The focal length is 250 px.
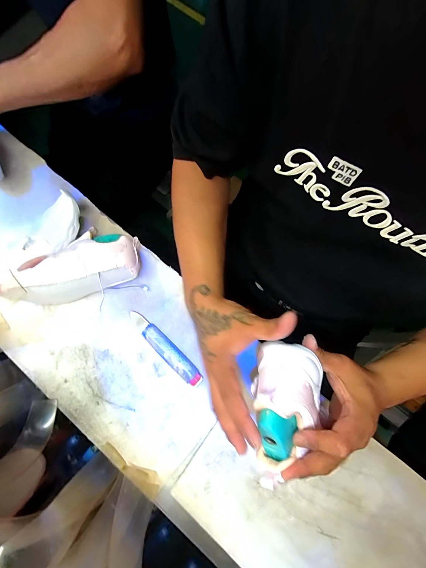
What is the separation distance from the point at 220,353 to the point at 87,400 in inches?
10.90

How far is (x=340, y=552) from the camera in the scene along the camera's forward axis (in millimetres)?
378

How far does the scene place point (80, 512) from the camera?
0.313 metres

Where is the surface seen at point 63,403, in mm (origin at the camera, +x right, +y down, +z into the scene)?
(-247, 197, 414)

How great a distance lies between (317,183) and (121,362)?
394mm

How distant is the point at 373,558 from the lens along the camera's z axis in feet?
1.232

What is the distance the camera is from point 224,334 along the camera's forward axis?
0.948ft

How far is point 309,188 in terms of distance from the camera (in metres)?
0.273

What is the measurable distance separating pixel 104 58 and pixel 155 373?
479mm

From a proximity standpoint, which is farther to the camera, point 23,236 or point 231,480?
point 23,236

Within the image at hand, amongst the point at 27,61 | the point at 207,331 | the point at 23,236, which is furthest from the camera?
the point at 23,236

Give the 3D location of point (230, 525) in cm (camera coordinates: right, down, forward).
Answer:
(2.7, 36.3, 37.7)

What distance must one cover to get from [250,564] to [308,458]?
25.2cm

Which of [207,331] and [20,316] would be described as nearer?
[207,331]

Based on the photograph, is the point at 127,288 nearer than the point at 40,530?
No

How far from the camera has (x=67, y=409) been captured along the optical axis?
0.412m

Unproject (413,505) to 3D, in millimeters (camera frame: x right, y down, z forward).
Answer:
(302, 333, 377)

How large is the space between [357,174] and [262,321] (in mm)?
169

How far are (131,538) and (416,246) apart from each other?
47.1cm

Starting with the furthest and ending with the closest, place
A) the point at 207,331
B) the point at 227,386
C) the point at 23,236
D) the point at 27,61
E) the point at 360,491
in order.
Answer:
the point at 23,236 → the point at 360,491 → the point at 27,61 → the point at 207,331 → the point at 227,386

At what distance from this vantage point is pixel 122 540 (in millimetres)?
304

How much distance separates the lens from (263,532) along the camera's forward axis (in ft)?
1.237

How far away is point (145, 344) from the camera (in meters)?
0.434
